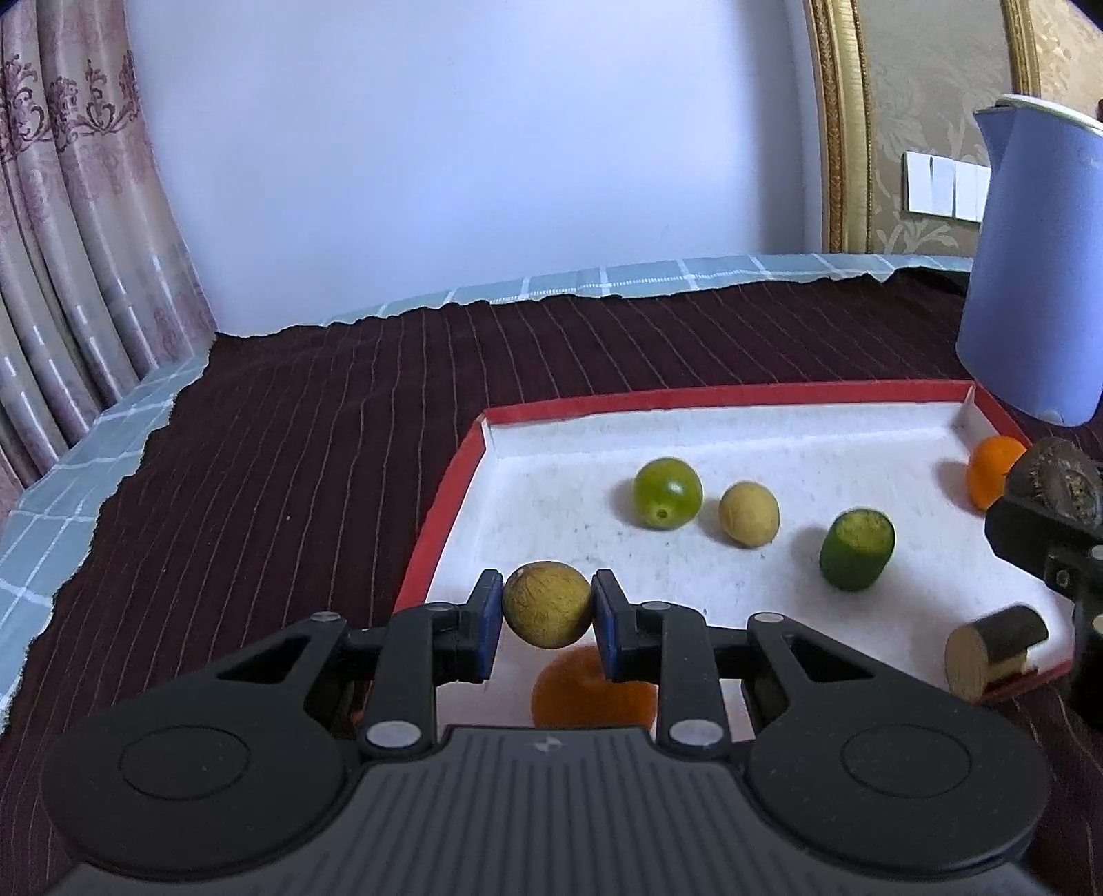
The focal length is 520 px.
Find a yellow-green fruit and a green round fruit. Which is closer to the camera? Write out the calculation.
Yellow-green fruit: pixel (545, 598), depth: about 12.7 cm
Green round fruit: pixel (668, 495), depth: about 22.8 cm
Depths: 12.7 < 22.8
Answer: yellow-green fruit
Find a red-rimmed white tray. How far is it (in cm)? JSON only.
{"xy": [538, 483], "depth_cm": 28.2}
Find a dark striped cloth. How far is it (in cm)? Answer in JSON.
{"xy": [281, 495], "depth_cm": 31.7}
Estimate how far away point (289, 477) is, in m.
0.33
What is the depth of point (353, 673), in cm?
8.9
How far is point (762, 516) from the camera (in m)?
0.21
